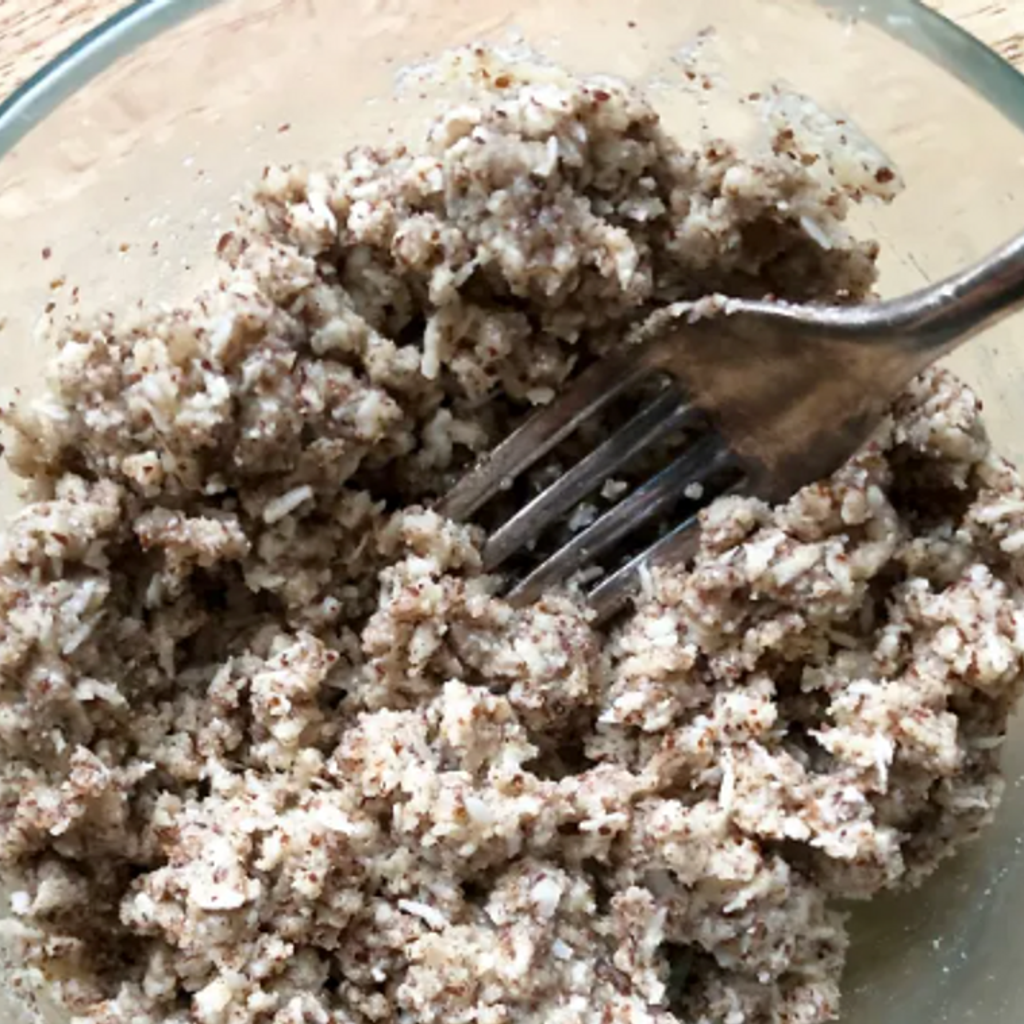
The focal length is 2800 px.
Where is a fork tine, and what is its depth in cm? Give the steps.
Location: (628, 516)
Endpoints: (515, 599), (723, 446)
Apparent span = √((723 - 515)² + (599 - 446)²) = 258 px
True span ≈ 2.9 cm
Depth = focal length × true span / apparent span = 2800 × 2.9 / 258 = 31.5 cm
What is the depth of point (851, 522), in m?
0.305
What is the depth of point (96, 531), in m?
0.311
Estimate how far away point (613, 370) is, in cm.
31.2
